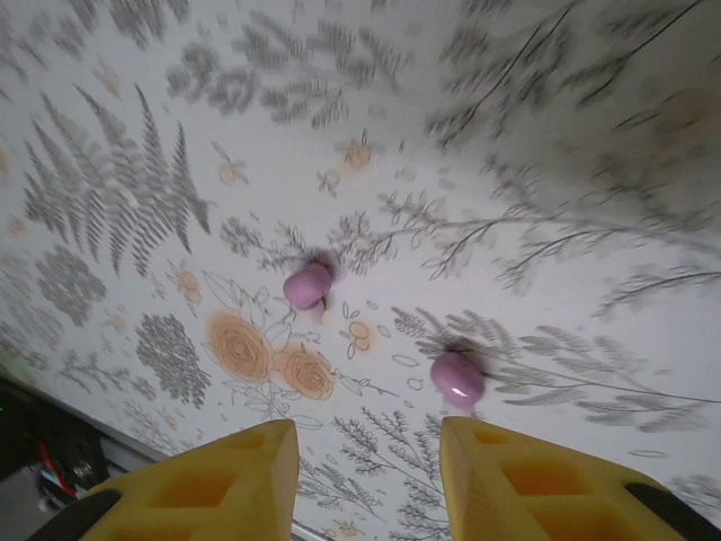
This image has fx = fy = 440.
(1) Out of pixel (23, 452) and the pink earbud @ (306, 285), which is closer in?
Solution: the pink earbud @ (306, 285)
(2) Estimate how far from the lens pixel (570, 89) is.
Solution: 12.2 cm
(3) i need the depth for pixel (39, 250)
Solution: 28.2 cm
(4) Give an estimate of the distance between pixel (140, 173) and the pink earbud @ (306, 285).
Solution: 10.9 cm
